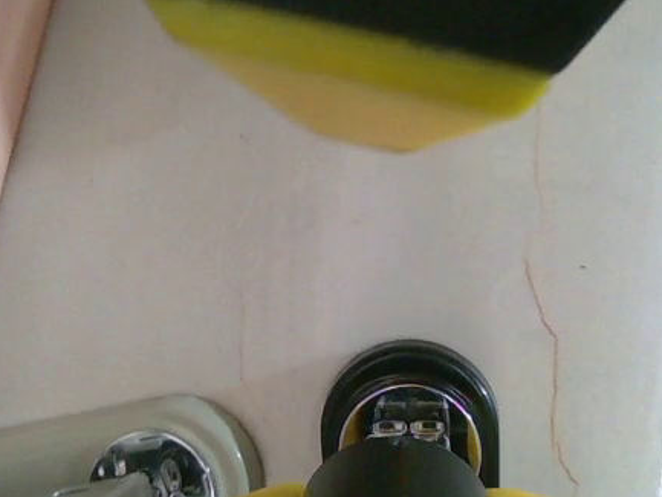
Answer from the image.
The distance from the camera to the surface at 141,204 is 13.7 cm.
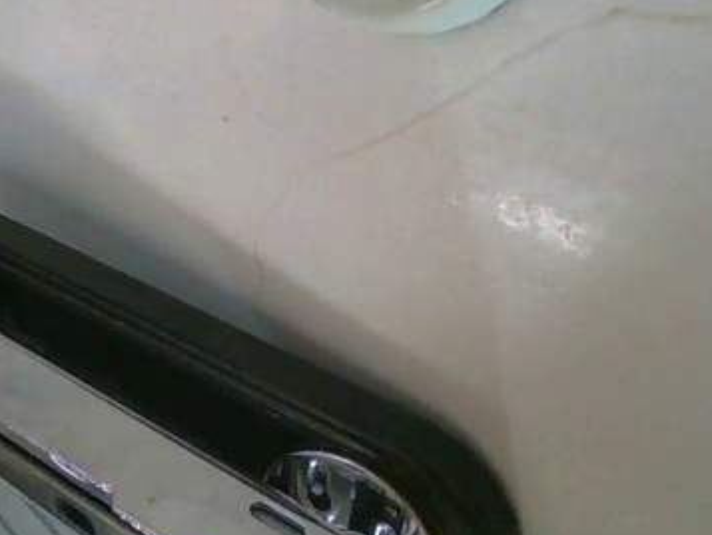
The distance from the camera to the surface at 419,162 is 9.3 cm.
